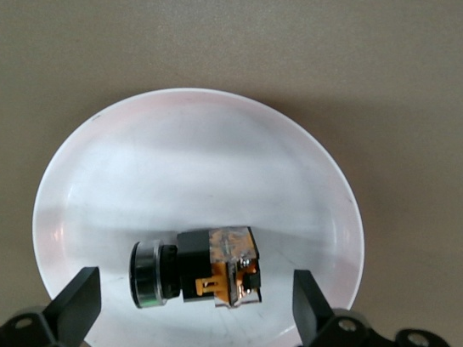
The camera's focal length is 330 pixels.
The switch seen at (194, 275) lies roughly 0.3 cm from the fingertips.
